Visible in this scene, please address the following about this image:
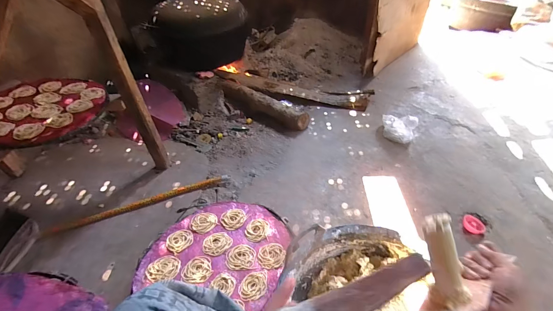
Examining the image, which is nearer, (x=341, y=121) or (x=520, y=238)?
(x=520, y=238)

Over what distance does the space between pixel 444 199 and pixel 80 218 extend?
4.222 feet

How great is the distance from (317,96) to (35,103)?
3.728 ft

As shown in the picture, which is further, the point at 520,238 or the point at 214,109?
the point at 214,109

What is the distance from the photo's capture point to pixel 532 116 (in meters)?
1.226

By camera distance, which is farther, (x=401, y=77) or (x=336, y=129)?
(x=401, y=77)

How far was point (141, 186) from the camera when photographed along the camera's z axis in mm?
1092

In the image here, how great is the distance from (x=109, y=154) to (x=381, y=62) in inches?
58.48

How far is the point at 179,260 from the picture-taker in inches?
28.17

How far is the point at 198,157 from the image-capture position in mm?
1201

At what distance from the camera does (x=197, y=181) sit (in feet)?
3.588

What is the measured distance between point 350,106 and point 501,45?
1.319m

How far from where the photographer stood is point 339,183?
40.67 inches

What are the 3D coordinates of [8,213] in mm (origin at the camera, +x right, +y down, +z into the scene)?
(-1010, 218, 1037)

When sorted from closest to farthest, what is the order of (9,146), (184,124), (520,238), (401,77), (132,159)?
(9,146) → (520,238) → (132,159) → (184,124) → (401,77)

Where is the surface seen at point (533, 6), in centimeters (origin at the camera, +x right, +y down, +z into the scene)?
(157.3, -91.4, 168.8)

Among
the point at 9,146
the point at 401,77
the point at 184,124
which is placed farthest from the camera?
the point at 401,77

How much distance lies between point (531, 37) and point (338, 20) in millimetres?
1143

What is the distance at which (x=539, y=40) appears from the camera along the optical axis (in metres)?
1.588

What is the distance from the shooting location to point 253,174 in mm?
1117

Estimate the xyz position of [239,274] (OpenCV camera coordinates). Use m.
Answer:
(-0.093, 0.297, 0.686)

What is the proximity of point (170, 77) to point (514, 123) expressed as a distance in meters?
1.615

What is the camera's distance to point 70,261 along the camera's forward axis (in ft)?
2.811
